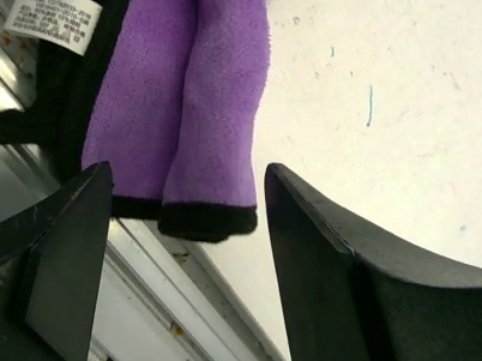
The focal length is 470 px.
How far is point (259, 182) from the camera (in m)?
0.241
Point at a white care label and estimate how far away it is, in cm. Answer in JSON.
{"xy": [53, 14], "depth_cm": 16.7}
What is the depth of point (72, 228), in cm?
10.1
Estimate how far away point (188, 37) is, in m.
0.197
